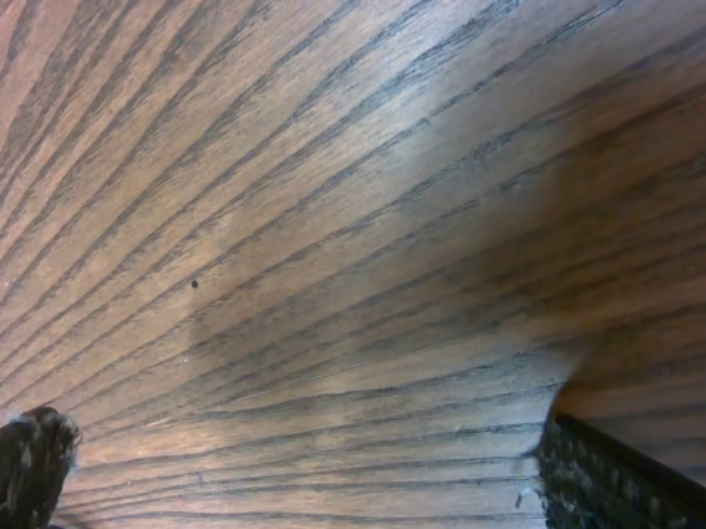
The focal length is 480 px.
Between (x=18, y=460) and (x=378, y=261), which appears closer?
(x=18, y=460)

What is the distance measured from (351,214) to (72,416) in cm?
13.7

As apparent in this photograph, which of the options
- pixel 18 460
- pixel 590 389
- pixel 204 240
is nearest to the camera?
pixel 18 460

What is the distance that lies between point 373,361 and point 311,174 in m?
0.044

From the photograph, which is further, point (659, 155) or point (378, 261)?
point (378, 261)

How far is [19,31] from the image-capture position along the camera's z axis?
11.9 cm

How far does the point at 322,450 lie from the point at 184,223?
0.069 meters

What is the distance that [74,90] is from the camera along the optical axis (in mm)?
118

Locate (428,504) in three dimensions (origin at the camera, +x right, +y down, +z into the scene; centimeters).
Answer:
(1.8, 5.8, 11.8)

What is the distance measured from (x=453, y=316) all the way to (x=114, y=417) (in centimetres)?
12.3

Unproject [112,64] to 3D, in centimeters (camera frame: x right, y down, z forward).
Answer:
(-5.9, -4.9, 11.1)

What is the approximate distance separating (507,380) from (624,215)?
39 millimetres

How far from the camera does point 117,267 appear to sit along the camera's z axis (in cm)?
13.2

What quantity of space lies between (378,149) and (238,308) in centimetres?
5.5

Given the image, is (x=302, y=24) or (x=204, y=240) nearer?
(x=302, y=24)

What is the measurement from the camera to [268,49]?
9.6 cm

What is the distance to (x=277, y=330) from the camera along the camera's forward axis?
0.387 feet

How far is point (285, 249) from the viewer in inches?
4.32

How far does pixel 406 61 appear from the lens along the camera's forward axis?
88 mm

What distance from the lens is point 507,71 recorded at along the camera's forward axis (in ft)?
0.271

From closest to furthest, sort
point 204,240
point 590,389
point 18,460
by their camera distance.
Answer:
1. point 18,460
2. point 590,389
3. point 204,240

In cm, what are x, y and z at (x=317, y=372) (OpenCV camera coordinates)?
(-0.9, 2.6, 11.7)

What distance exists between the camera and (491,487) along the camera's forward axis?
0.359 feet
